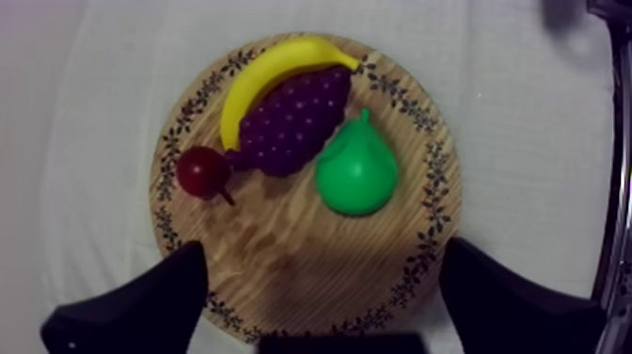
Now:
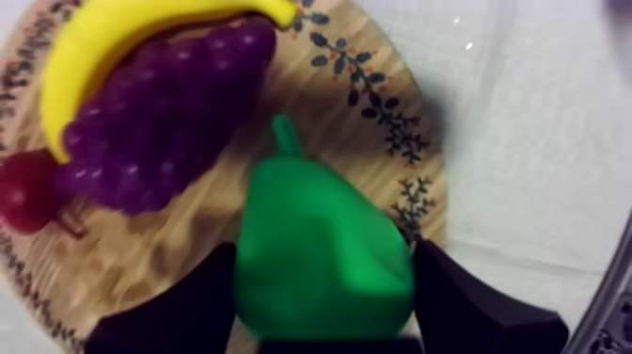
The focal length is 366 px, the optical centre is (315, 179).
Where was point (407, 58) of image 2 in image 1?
[418, 79]
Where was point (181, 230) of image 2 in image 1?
[301, 193]
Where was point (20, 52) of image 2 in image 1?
[198, 93]
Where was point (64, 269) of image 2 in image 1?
[211, 234]
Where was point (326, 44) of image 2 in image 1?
[376, 78]
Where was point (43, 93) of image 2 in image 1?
[223, 107]
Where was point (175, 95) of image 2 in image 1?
[304, 99]
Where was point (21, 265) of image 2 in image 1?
[174, 235]
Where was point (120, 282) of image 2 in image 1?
[253, 238]
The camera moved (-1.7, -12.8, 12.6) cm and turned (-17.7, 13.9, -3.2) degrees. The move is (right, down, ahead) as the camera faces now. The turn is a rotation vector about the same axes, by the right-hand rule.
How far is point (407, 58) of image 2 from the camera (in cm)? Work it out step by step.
In image 1: (418, 79)
Lens distortion: too large to triangulate
Estimated depth ≈ 18.1 cm
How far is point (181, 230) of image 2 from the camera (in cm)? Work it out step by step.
In image 1: (301, 193)
Lens distortion: too large to triangulate
Estimated depth ≈ 20.5 cm
